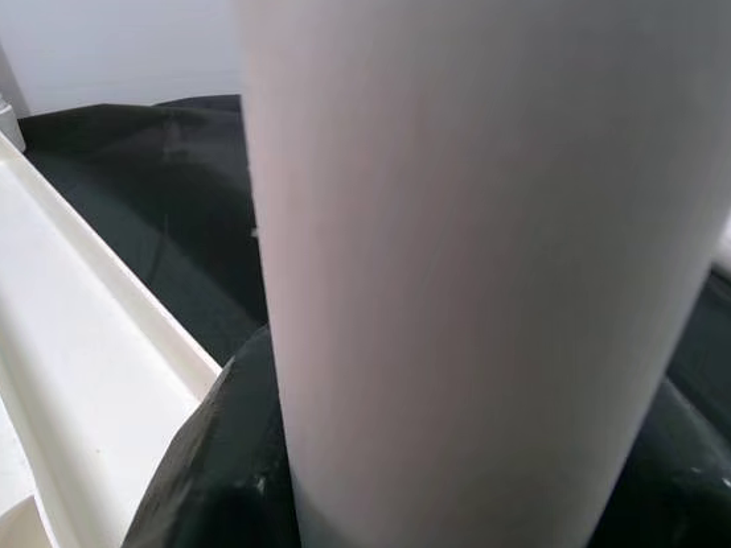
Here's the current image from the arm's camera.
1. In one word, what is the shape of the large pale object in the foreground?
Cylindrical
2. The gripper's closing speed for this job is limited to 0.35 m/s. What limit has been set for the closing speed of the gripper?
The closing speed of the gripper is limited to 0.35 m/s.
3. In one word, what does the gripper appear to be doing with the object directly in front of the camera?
Grasping
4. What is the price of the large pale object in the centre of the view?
The price of this object cannot be determined from the photo.
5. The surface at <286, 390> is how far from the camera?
I'd say 0.056 m.
